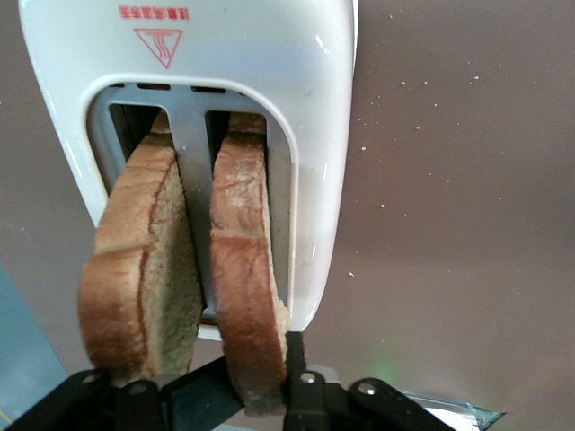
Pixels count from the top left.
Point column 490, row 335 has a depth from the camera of 438 mm.
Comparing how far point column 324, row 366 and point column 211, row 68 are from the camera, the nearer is point column 211, row 68.
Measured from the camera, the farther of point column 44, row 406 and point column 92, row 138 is point column 92, row 138.
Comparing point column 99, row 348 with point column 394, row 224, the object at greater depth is point column 394, row 224.
